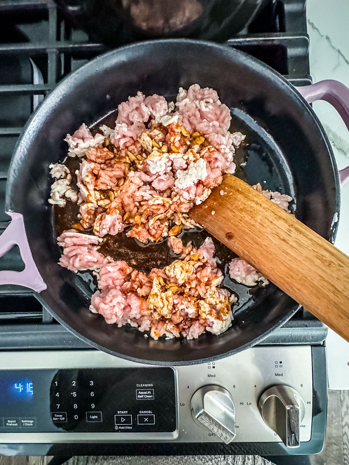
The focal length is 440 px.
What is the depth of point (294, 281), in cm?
34.8
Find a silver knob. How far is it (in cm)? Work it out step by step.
Position in the image: (283, 412)
Endpoints: (274, 386), (295, 447)
Size in pixels = sqrt((295 - 274)^2 + (447 - 386)^2) = 65 px
Real size ≈ 5.2 cm
Depth = focal length * real size / size in pixels = 440 * 5.2 / 65 = 35.2 cm
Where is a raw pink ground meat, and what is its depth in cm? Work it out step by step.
Position in the image: (149, 203)
Endpoints: (157, 95), (157, 337)
Size in pixels = 337 - 95 = 242 px
Real size ≈ 22.3 cm
Depth = focal length * real size / size in pixels = 440 * 22.3 / 242 = 40.5 cm
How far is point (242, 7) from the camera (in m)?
0.34
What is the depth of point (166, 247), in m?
0.41
